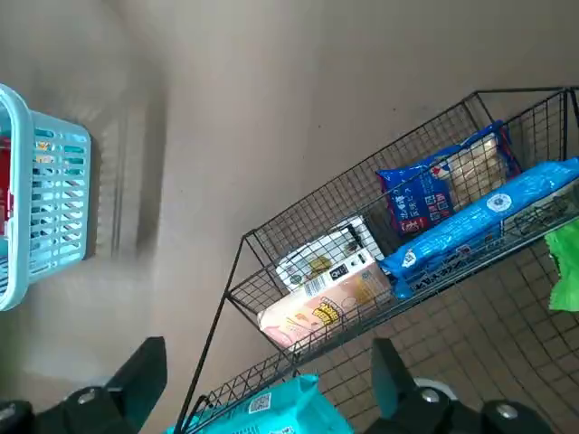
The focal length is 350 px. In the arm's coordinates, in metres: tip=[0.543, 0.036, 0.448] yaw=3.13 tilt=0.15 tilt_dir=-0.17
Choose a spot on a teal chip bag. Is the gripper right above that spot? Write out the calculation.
Teal chip bag: at (292, 407)
Going straight down, the gripper lands at: (324, 228)
Error right in the image: about 0.001 m
Error up in the image: about -0.073 m
Image right, in the arm's axes = (cos(yaw), sin(yaw)) = (cos(3.13), sin(3.13)) = (-1.000, 0.012)
Image up, in the arm's axes = (-sin(yaw), cos(yaw)) = (-0.012, -1.000)
Move = error right * image right + error up * image up = 0.001 * (-1.000, 0.012) + (-0.073) * (-0.012, -1.000) = (0.000, 0.073) m
Target = tip + move = (0.543, 0.036) + (0.000, 0.073) = (0.543, 0.109) m
Distance to move = sqrt(0.000^2 + 0.073^2) = 0.073 m
Lined up (within 0.02 m)? 0.073 >= 0.02, so no
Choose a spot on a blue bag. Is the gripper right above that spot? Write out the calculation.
Blue bag: at (469, 228)
Going straight down, the gripper lands at: (324, 228)
Error right in the image: about 0.162 m
Error up in the image: about 0.024 m
Image right, in the arm's axes = (cos(yaw), sin(yaw)) = (cos(3.13), sin(3.13)) = (-1.000, 0.012)
Image up, in the arm's axes = (-sin(yaw), cos(yaw)) = (-0.012, -1.000)
Move = error right * image right + error up * image up = 0.162 * (-1.000, 0.012) + 0.024 * (-0.012, -1.000) = (-0.162, -0.022) m
Target = tip + move = (0.543, 0.036) + (-0.162, -0.022) = (0.381, 0.014) m
Distance to move = sqrt((-0.162)^2 + (-0.022)^2) = 0.163 m
Lined up (within 0.02 m)? 0.163 >= 0.02, so no
